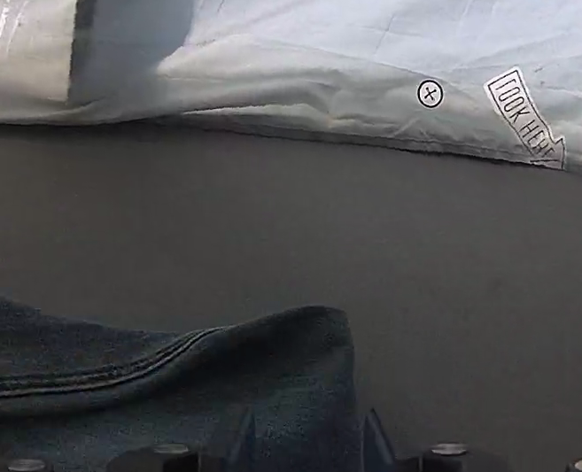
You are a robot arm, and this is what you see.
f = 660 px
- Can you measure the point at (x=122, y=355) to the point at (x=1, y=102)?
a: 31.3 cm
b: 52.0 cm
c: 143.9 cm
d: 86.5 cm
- a
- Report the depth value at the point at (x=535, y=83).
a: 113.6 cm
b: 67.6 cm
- b
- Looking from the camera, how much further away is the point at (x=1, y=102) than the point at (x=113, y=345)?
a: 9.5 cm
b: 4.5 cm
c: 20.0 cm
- c
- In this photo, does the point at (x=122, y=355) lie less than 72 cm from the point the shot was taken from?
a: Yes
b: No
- a
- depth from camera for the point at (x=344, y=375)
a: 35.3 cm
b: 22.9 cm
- a
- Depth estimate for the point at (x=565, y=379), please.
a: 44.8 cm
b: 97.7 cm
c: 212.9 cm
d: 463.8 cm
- a
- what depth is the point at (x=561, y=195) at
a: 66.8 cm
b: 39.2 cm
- a
